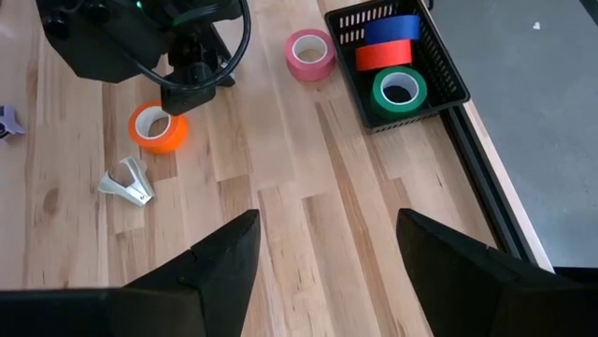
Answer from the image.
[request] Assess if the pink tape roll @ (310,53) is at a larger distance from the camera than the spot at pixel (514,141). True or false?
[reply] False.
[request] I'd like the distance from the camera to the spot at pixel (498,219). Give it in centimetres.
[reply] 30.6
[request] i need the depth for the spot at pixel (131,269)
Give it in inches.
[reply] 12.8
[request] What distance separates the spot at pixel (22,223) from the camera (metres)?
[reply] 0.348
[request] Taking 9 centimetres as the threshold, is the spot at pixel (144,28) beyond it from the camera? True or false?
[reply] True.
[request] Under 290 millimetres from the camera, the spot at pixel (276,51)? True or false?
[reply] False.
